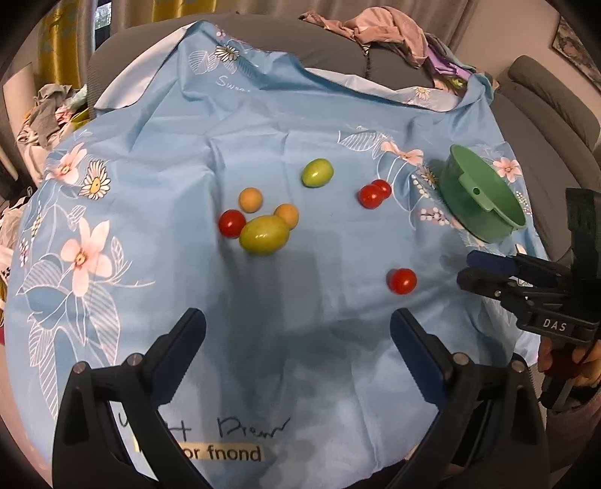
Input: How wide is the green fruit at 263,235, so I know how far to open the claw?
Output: 44 mm
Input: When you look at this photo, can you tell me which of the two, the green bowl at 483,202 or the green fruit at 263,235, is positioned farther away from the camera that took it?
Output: The green bowl
